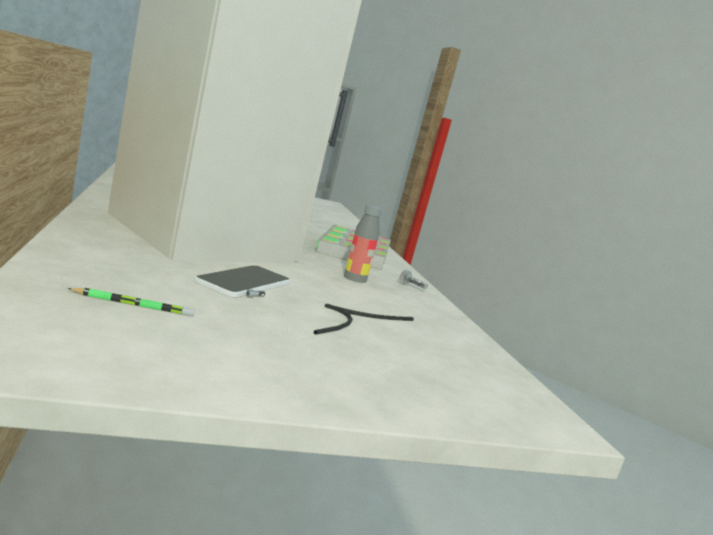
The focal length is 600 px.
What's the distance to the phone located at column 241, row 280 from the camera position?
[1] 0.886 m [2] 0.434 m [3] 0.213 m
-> 1
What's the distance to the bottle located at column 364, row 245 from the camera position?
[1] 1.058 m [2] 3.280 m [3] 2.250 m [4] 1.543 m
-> 1
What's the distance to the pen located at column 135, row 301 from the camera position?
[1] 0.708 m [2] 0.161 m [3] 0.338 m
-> 1
